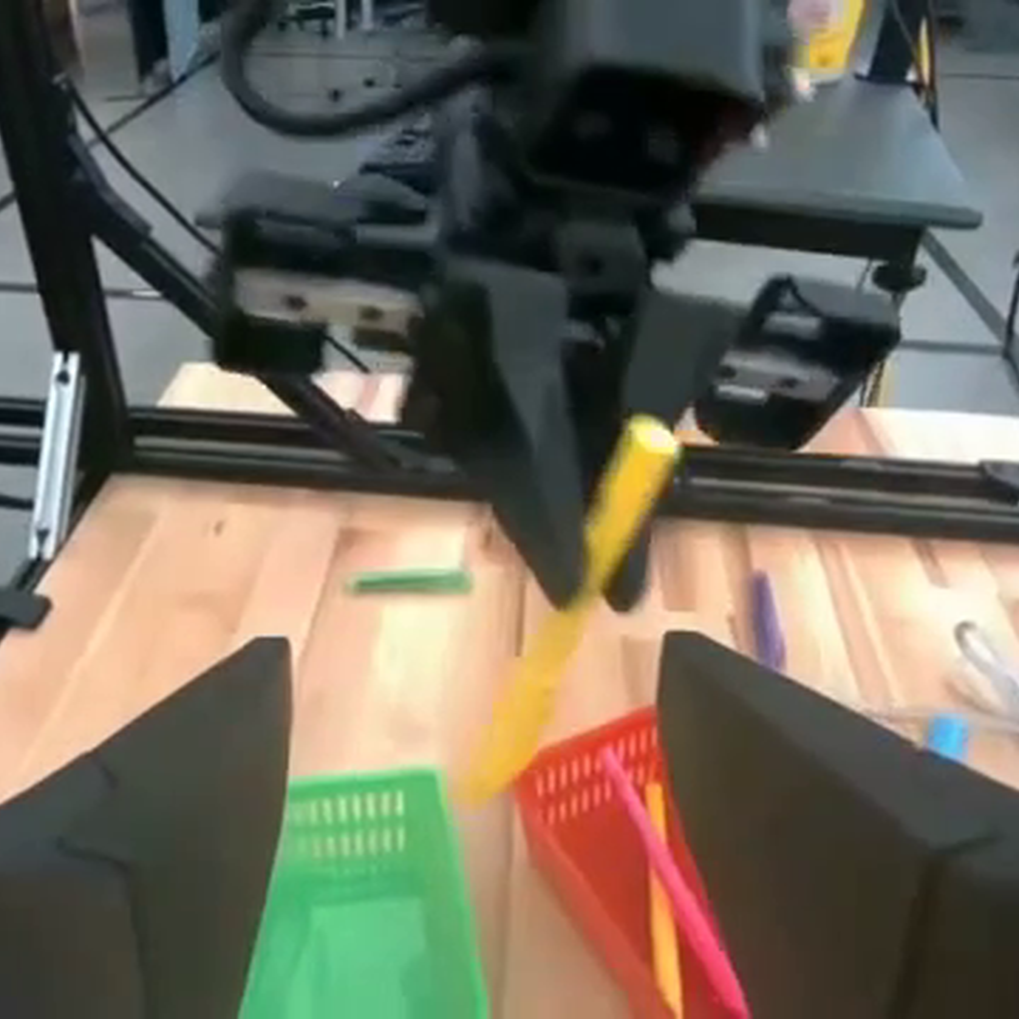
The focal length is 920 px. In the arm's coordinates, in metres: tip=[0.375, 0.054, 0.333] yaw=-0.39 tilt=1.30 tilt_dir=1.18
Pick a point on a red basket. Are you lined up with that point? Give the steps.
Red basket: at (607, 808)
Spot straight below the gripper: below the picture
Gap right in the picture: about 0.101 m
Gap up in the picture: about 0.223 m
Picture right, in the arm's axes = (cos(yaw), sin(yaw)) = (cos(-0.39), sin(-0.39)) = (0.925, -0.380)
Picture up, in the arm's axes = (-sin(yaw), cos(yaw)) = (0.380, 0.925)
Move = gap right * picture right + gap up * picture up = 0.101 * (0.925, -0.380) + 0.223 * (0.380, 0.925) = (0.178, 0.168) m
Target = tip + move = (0.375, 0.054) + (0.178, 0.168) = (0.553, 0.222) m
Length of the move = sqrt(0.178^2 + 0.168^2) = 0.245 m
Lined up (within 0.02 m)? 0.245 >= 0.02, so no
